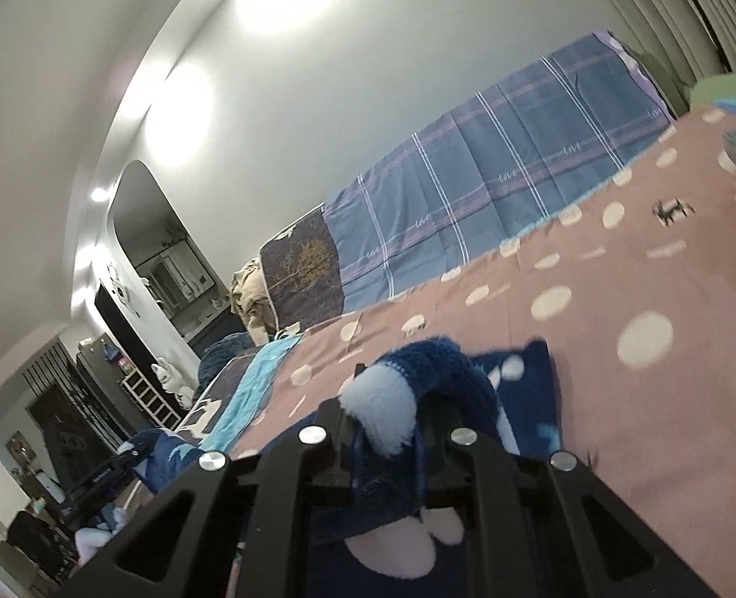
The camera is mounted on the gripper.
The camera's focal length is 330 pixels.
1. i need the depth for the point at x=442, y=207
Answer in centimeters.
112.8 cm.
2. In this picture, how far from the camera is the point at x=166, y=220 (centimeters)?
357.6 cm.
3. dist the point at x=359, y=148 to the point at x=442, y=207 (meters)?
0.535 m.
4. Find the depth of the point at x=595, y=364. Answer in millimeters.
284 mm.
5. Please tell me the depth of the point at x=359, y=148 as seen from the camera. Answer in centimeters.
138.5 cm.
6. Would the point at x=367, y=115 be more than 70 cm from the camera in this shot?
Yes.
